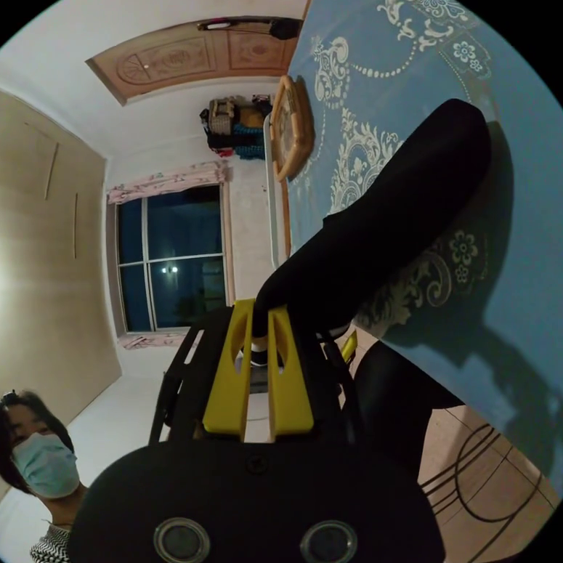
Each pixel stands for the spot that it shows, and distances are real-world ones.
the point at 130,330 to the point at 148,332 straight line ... 0.69m
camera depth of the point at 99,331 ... 3.79m
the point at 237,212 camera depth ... 4.66m
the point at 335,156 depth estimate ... 0.79m
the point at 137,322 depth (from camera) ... 4.84m
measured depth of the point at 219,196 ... 4.76m
